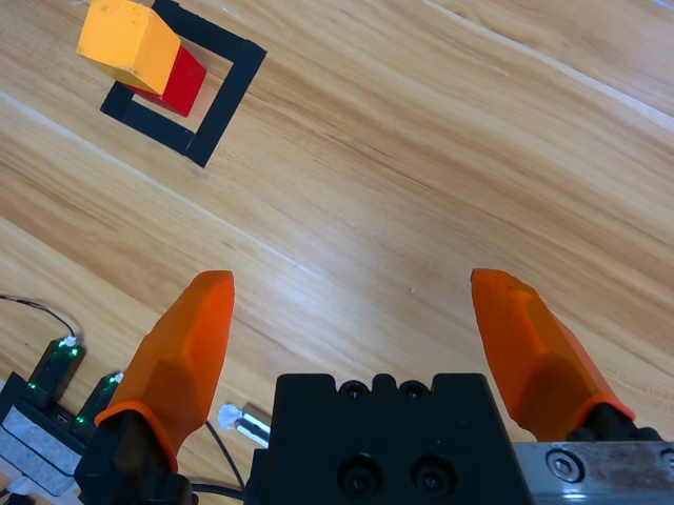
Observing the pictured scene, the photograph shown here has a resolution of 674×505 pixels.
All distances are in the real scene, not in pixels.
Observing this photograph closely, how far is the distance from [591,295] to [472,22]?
21.5 cm

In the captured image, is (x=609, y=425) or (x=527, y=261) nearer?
(x=609, y=425)

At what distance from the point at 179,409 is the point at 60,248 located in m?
0.311

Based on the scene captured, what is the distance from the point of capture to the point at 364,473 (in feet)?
0.222

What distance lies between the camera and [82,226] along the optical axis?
0.335 m

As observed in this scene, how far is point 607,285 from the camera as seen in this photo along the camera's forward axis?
291 millimetres

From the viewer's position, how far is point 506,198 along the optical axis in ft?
0.976

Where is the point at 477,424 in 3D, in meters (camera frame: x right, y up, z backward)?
(0.025, -0.029, -0.073)

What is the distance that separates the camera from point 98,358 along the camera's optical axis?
1.101 ft

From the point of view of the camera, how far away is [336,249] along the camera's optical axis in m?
0.312

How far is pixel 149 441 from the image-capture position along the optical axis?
0.085 m

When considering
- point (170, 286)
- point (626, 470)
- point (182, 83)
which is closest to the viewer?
point (626, 470)

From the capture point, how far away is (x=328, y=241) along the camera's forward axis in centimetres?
31.3

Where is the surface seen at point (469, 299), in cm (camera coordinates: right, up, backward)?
(9.7, -2.8, -30.2)

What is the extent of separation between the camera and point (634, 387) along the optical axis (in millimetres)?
290

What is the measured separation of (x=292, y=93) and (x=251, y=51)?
0.047 m

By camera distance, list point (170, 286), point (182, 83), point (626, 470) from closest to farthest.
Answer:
point (626, 470) < point (182, 83) < point (170, 286)

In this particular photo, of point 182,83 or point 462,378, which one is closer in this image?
point 462,378

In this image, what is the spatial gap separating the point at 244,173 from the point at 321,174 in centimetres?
6.0

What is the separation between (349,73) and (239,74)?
3.36 inches

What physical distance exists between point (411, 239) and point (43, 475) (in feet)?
1.120

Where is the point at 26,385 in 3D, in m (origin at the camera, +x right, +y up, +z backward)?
(-0.251, -0.101, -0.330)

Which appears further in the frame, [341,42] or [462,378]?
[341,42]
